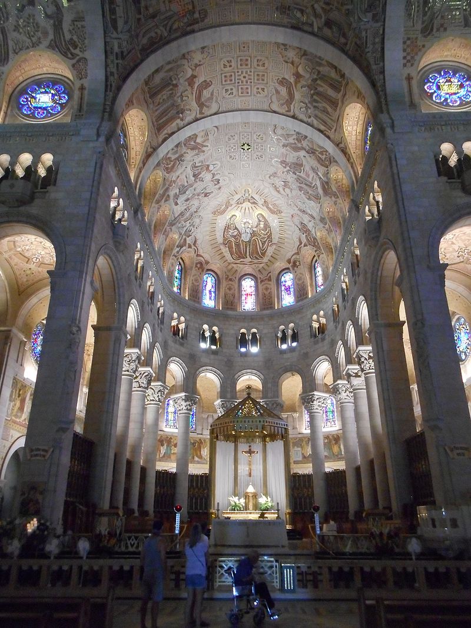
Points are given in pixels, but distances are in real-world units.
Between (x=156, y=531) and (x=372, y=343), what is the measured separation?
493 inches

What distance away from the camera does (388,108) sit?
1636 centimetres

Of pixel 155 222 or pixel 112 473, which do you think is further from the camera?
pixel 155 222

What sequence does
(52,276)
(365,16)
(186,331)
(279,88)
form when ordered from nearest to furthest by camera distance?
(52,276) < (365,16) < (279,88) < (186,331)

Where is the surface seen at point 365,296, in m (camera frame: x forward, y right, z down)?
(18.41, 5.25, -0.71)

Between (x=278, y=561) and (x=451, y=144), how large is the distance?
46.2 feet

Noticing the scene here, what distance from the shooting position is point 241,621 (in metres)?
6.47

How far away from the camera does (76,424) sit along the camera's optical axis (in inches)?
1005

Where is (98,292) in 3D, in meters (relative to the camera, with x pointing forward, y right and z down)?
(18.02, -5.39, -0.83)

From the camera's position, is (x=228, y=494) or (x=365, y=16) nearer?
(x=365, y=16)

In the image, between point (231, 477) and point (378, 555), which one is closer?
point (378, 555)

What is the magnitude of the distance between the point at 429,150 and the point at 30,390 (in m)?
18.4

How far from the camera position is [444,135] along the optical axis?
51.4ft

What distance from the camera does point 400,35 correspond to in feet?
55.1

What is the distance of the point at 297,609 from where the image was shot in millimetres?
7242

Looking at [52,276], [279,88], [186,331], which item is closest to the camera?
[52,276]

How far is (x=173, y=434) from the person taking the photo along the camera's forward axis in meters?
30.2

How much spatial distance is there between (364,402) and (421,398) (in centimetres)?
850

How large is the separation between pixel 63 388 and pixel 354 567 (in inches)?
329

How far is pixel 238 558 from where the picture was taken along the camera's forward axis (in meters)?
10.0

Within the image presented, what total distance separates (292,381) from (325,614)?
2645cm

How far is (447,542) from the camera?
33.6 feet

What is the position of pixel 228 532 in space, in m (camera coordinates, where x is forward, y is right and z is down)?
(14.50, -0.21, 6.94)
